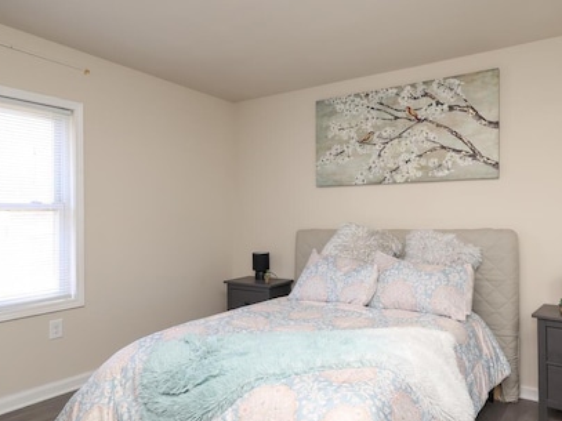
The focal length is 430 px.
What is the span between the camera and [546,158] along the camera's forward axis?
114 inches

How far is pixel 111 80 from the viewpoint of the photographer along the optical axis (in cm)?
358

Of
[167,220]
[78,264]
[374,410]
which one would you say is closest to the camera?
[374,410]

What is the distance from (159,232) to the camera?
390 centimetres

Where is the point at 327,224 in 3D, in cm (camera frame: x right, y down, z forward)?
(44, 13, 395)

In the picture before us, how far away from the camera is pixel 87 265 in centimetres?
339

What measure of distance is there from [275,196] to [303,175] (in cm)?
38

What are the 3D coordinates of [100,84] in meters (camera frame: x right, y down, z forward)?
(-1.38, -0.96, 3.50)

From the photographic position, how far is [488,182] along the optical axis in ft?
10.3

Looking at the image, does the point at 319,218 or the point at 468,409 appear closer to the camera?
the point at 468,409

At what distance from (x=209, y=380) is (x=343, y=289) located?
142cm

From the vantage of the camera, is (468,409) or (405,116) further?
(405,116)

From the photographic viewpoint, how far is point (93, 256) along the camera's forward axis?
11.2 feet

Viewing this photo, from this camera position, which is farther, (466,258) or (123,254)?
(123,254)

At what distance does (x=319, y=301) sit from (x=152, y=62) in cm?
227

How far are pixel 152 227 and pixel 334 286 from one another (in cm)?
175

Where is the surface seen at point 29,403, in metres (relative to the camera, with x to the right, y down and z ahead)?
(-1.70, 1.32, 3.03)

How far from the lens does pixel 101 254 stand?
3.48 meters

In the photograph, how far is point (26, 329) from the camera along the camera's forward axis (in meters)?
3.06

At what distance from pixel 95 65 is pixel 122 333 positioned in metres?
2.12

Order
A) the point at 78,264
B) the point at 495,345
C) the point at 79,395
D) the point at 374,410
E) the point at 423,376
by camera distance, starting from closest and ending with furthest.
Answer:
the point at 374,410
the point at 423,376
the point at 79,395
the point at 495,345
the point at 78,264

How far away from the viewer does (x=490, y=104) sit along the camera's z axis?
3.09 m

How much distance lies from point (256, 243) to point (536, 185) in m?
2.60
